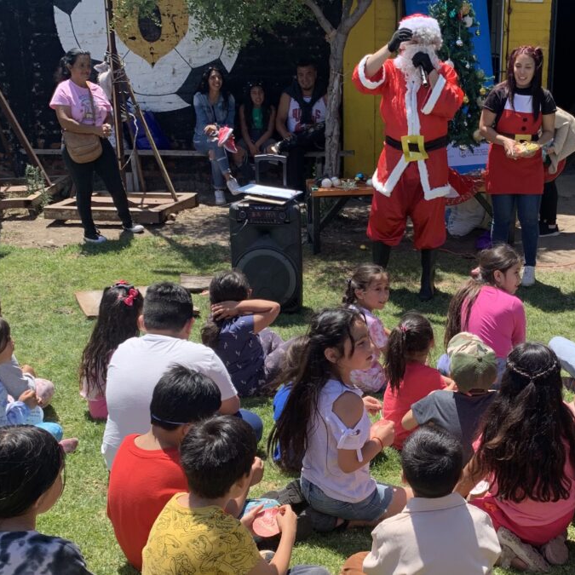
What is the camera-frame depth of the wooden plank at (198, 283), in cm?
661.3
